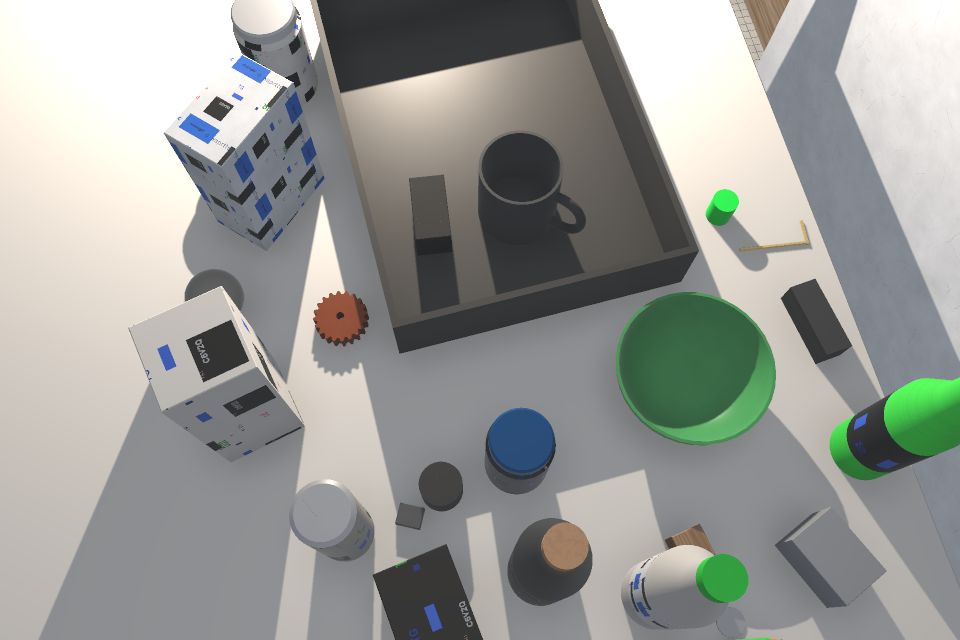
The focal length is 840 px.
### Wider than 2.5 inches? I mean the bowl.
yes

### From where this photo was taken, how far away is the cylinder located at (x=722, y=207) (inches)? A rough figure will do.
34 inches

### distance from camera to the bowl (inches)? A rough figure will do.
33 inches

